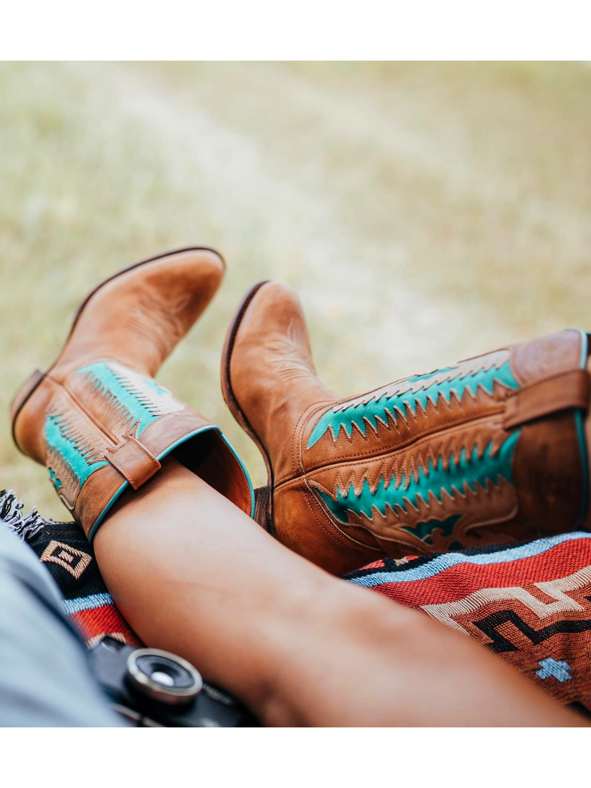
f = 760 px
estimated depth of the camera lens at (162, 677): 47.0cm
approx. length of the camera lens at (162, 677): 4.8cm
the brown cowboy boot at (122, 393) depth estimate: 70.5cm
